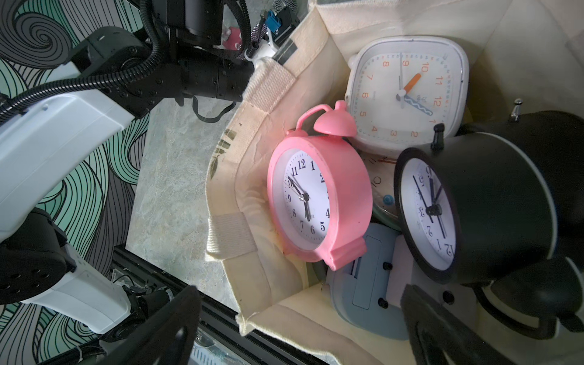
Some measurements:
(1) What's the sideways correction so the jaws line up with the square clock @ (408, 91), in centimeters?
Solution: 9.0 to the right
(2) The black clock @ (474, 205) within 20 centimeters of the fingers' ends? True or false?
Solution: True
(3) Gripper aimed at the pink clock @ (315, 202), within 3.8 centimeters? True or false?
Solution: True
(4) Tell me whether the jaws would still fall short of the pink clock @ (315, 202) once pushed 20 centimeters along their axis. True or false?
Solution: False
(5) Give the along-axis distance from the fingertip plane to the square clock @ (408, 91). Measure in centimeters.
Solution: 12.2
